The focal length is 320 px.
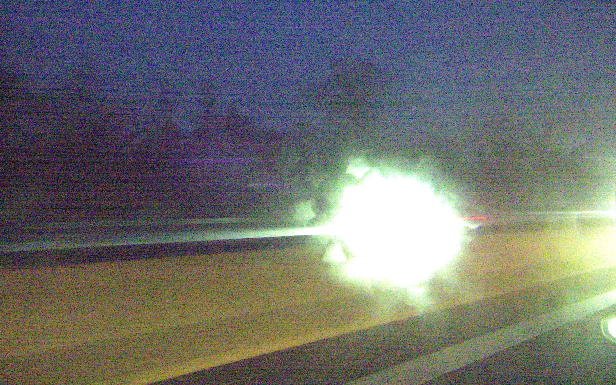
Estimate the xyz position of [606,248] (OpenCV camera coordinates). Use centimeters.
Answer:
(728, 128, 776)

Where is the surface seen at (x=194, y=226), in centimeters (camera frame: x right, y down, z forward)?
(-761, 196, 2067)

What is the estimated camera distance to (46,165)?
5760 cm

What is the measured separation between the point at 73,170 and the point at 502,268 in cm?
5524

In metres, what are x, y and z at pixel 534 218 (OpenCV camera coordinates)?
(6.91, 0.71, 9.73)

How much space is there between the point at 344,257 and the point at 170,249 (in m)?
2.03

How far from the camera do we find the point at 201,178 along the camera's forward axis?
52.7 metres

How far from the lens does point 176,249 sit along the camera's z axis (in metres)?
4.11

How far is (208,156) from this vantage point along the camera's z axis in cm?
5288

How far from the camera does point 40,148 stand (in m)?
56.9

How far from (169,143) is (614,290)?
6119 centimetres

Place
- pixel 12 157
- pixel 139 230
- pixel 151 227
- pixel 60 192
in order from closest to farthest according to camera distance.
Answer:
pixel 139 230, pixel 151 227, pixel 12 157, pixel 60 192

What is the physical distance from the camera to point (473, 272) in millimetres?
4920

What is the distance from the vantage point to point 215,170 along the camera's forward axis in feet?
179

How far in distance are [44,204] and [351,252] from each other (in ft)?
93.7

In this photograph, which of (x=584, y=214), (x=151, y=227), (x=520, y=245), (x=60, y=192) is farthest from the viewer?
(x=60, y=192)

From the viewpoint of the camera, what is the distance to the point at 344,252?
3.78m

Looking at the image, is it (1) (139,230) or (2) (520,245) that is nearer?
(2) (520,245)

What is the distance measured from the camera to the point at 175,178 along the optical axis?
58082 mm

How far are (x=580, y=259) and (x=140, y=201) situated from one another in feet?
95.4

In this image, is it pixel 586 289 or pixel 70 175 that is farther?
pixel 70 175

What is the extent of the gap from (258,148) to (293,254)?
188 ft

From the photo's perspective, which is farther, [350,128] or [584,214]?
[350,128]
